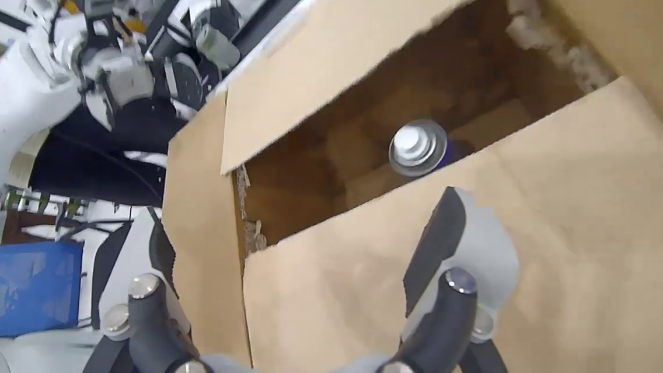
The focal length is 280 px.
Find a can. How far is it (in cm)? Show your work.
Position in the image: (419, 149)
Edges: (390, 162), (446, 134)
Apparent size = √((446 − 390)² + (162 − 134)²) = 63 px
Physical size ≈ 5.5 cm
Distance from the camera = focal length × physical size ÷ apparent size = 280 × 5.5 ÷ 63 = 24.4 cm
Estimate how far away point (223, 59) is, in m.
0.961
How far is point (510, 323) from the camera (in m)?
0.113
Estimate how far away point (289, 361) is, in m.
0.175
